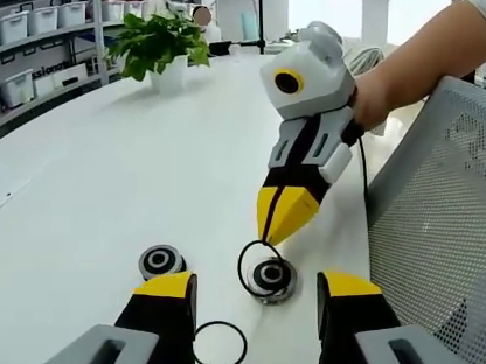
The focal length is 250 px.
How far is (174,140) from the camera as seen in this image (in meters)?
0.462

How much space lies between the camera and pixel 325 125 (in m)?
0.203

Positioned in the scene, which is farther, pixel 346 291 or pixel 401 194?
pixel 401 194

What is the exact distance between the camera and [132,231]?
0.866ft

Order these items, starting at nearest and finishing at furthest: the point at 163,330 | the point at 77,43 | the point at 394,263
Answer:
1. the point at 163,330
2. the point at 394,263
3. the point at 77,43

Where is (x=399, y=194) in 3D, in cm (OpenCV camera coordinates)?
(19.1, 1.9, 26.2)

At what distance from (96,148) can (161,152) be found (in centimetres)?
17.4

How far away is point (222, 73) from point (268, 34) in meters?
4.663

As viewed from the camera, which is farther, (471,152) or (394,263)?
(394,263)

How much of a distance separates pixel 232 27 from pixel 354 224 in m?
5.512

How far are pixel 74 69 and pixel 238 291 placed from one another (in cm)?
268.8

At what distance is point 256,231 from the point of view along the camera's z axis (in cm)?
26.0

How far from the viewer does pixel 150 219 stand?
28.1 cm

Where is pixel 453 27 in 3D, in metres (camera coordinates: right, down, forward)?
(0.248, -0.181, 0.167)

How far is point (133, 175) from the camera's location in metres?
0.363

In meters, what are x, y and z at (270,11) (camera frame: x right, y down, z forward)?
(0.524, -3.734, 4.465)

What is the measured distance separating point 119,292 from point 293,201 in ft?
0.591

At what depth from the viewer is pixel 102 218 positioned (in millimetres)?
282

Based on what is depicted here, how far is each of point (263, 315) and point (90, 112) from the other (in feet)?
2.689

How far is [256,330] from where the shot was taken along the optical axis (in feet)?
0.557

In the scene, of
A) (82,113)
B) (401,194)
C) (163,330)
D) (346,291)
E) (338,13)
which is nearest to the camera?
(163,330)

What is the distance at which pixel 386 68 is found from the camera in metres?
0.232
